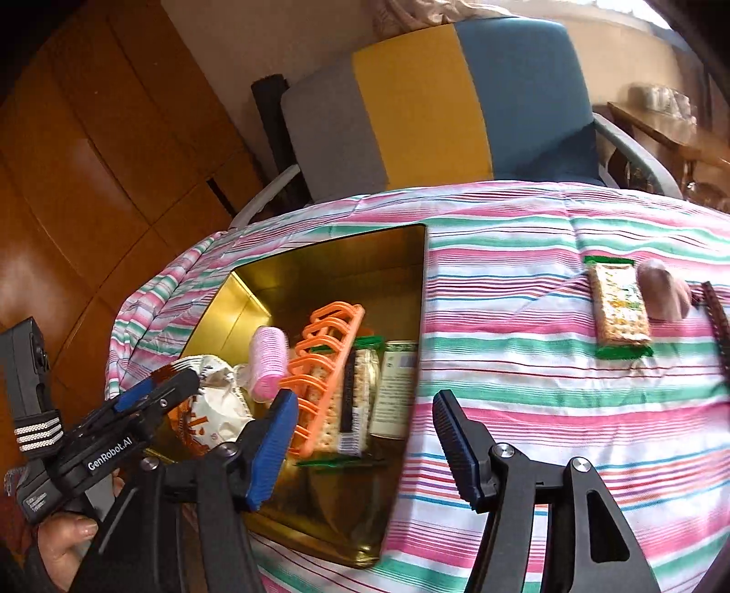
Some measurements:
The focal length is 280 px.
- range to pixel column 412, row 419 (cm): 15.1
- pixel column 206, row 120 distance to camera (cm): 103.3
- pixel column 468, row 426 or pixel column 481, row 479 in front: pixel column 481, row 479
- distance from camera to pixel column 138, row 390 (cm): 18.5
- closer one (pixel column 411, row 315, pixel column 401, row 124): pixel column 411, row 315
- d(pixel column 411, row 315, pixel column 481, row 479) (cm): 19.6
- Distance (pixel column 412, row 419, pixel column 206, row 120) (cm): 166.8
